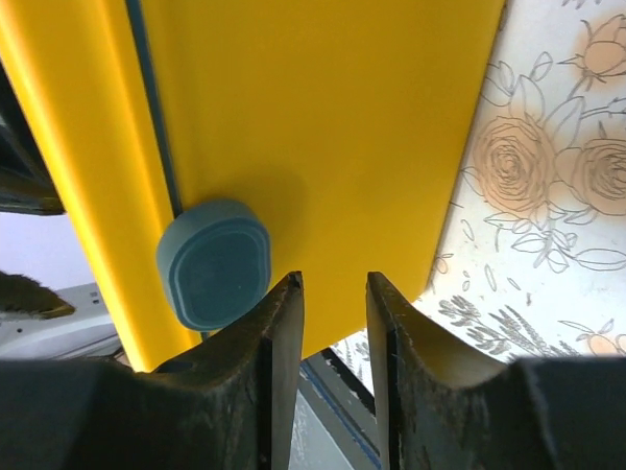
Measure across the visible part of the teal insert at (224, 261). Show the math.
True size ≈ 3.4 cm
Endpoints: (163, 282), (270, 246)
Size in the image = √((270 − 163)² + (282 − 246)²) = 113 px
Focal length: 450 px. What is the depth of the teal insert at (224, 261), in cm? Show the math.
Depth = focal length × true size / size in the image = 450 × 3.4 / 113 = 13.5 cm
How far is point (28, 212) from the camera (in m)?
0.151
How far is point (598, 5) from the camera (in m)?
0.134
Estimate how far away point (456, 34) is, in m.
0.152
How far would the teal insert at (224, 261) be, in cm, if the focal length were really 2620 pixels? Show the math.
Depth = focal length × true size / size in the image = 2620 × 3.4 / 113 = 78.8 cm
